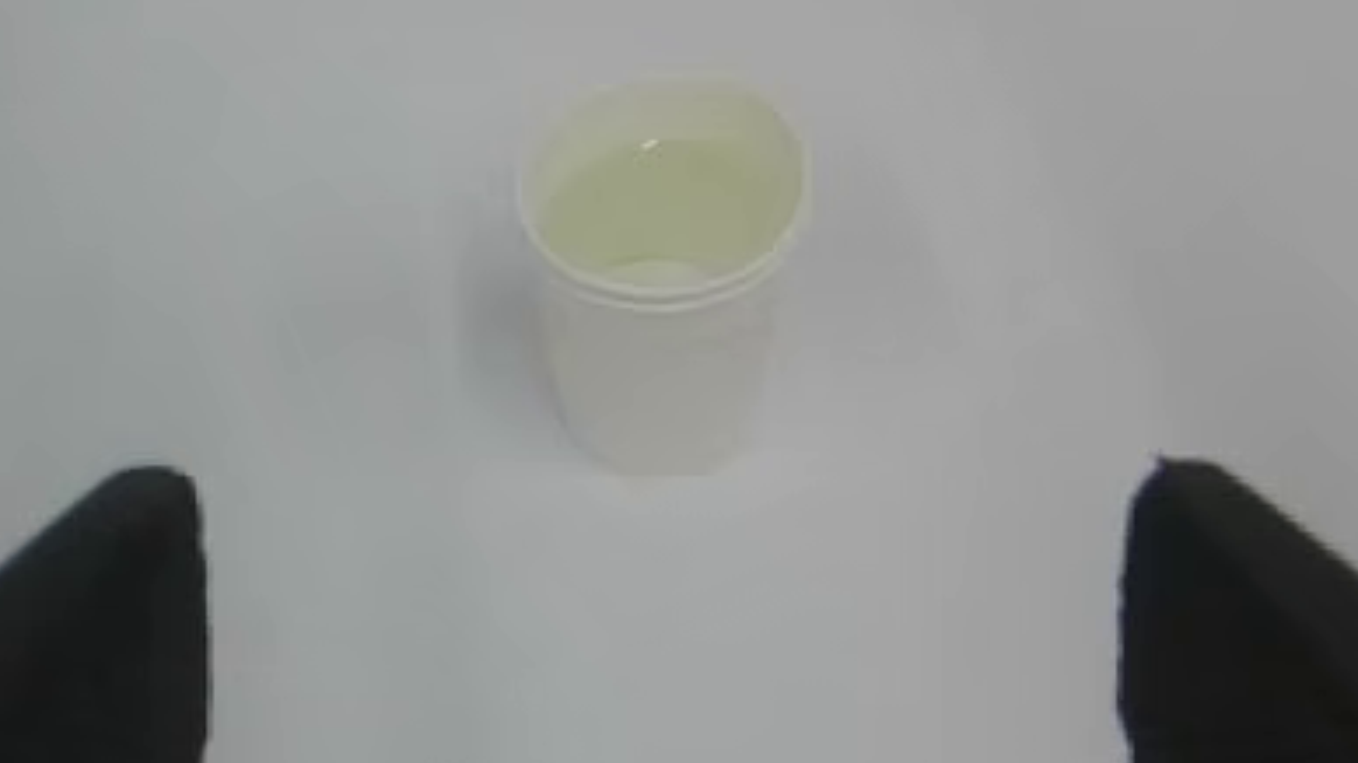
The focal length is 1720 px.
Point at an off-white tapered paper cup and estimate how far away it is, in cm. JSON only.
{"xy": [659, 197], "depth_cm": 44.0}
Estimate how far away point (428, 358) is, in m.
0.465
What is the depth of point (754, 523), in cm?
42.8
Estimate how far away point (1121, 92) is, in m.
0.543
